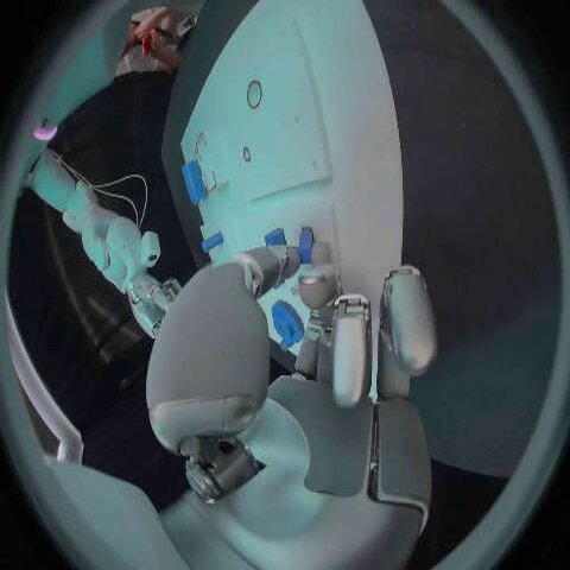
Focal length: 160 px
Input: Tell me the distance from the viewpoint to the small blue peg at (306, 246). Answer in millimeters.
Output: 137
